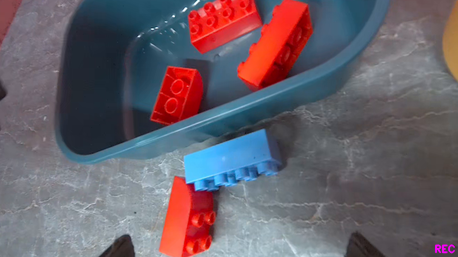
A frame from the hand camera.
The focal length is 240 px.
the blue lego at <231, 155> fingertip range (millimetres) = 68
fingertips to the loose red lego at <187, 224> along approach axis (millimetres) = 49
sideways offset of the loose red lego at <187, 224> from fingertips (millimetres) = left by 31
